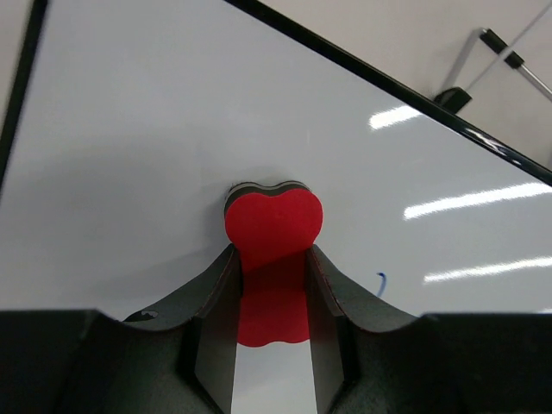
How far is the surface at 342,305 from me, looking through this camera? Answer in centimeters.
~8.1 cm
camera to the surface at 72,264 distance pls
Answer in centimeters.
~14.9 cm
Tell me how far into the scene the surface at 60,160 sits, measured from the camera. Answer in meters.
~0.135 m
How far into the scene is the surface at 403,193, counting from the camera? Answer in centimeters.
~16.1 cm
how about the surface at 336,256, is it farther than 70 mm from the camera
Yes
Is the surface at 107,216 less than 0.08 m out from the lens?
No
